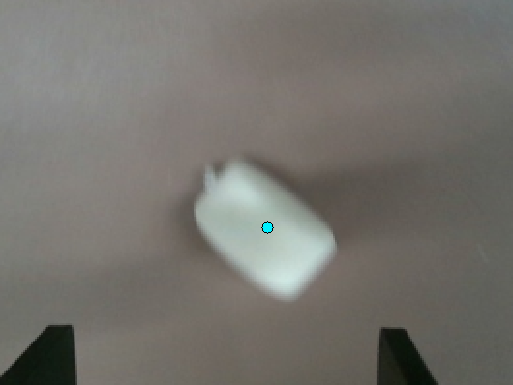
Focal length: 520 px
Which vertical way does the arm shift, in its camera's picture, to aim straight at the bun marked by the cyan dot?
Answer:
Up
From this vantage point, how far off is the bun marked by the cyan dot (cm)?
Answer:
23.2 cm
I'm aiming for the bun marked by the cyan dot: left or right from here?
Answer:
Right
